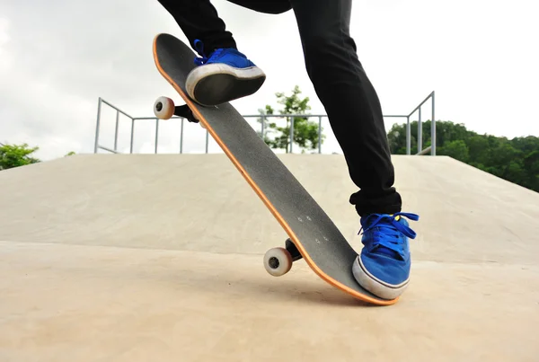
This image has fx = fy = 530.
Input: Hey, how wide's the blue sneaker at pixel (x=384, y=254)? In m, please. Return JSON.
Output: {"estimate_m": 0.10}
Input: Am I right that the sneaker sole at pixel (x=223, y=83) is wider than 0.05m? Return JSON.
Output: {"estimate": true}
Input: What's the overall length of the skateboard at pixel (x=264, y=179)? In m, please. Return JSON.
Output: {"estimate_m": 0.79}
